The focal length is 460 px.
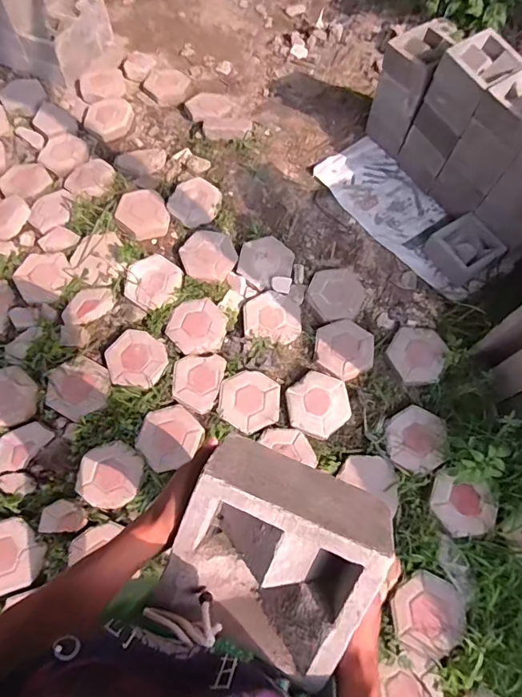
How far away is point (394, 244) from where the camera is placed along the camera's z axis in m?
1.75

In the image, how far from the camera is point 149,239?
1.71m

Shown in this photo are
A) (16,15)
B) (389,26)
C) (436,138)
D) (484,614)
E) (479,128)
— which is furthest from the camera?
(389,26)

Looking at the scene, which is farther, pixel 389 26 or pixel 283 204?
pixel 389 26

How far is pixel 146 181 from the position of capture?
1.83 meters

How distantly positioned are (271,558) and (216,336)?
1173 mm

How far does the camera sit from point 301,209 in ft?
5.96

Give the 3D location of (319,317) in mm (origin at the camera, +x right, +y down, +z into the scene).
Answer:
(209, -109, 1627)

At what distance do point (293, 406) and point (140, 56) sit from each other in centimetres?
183.1

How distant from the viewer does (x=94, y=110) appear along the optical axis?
6.588 feet

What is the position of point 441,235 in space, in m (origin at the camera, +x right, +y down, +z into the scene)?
(0.654, -0.408, 1.664)

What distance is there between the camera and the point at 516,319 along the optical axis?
50.88 inches

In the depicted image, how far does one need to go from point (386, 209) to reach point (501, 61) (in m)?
0.58

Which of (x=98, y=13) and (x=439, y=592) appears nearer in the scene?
(x=439, y=592)

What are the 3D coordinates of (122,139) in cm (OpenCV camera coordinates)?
(-59.0, -89.1, 196.1)

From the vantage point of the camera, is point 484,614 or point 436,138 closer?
point 484,614

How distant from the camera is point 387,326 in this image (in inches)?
63.70

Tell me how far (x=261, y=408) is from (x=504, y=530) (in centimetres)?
79.8

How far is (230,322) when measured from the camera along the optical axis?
5.317 ft

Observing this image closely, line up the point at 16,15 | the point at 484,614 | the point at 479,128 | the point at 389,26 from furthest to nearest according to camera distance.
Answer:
the point at 389,26 > the point at 16,15 > the point at 479,128 > the point at 484,614

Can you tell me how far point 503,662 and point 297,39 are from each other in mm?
2602

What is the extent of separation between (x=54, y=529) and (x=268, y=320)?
0.93 metres

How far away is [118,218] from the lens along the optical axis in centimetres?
170.2
